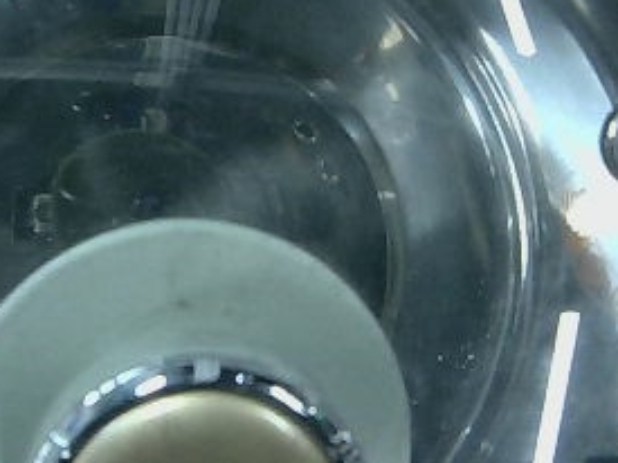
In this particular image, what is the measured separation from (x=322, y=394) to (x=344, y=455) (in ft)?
0.046

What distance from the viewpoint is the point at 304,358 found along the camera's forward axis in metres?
0.157

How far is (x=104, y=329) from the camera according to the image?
0.153m

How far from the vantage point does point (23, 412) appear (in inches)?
5.98

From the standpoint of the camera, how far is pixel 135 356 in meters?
0.147

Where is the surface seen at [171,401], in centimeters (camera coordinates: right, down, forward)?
(-1.8, 2.2, 13.9)

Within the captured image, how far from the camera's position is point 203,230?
0.159 meters

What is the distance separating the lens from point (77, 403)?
0.142 metres

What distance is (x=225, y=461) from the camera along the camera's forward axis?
14.1cm

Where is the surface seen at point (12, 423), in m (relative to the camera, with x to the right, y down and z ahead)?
(-0.043, 0.028, 0.152)

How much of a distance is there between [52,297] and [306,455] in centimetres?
4.4

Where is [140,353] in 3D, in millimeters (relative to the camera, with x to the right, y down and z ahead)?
(-24, 17, 148)

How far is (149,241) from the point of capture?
0.516 feet

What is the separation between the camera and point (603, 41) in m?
0.200
